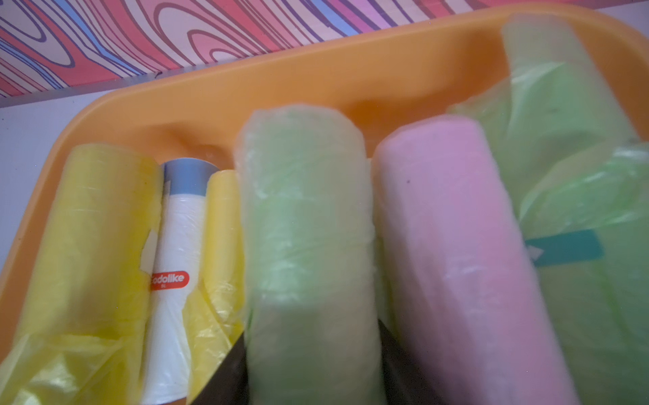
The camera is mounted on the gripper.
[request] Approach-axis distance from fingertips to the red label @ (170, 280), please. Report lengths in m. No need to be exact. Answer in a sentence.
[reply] Along the tool axis, the red label @ (170, 280) sits beyond the tool tip by 0.05 metres.
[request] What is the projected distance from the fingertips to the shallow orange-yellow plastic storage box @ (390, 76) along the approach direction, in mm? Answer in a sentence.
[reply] The fingertips would draw even with the shallow orange-yellow plastic storage box @ (390, 76) after a forward move of 113 millimetres.
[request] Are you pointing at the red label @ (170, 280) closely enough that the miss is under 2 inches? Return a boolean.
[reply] False
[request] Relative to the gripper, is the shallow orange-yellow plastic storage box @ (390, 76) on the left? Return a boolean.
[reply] False
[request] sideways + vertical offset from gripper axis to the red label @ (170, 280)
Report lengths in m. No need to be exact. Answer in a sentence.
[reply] To center the red label @ (170, 280) on the tool axis, the gripper moves 0.09 metres to the left and 0.02 metres down.
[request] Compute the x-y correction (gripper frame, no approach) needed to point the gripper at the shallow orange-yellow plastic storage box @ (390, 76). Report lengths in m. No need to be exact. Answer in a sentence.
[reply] To center the shallow orange-yellow plastic storage box @ (390, 76) on the tool axis, the gripper moves 0.05 metres to the right and 0.09 metres up.
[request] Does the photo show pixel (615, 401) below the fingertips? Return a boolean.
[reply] True.
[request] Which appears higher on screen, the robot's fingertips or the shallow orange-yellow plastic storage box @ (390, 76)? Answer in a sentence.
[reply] In the image, the shallow orange-yellow plastic storage box @ (390, 76) appears higher than the robot's fingertips.
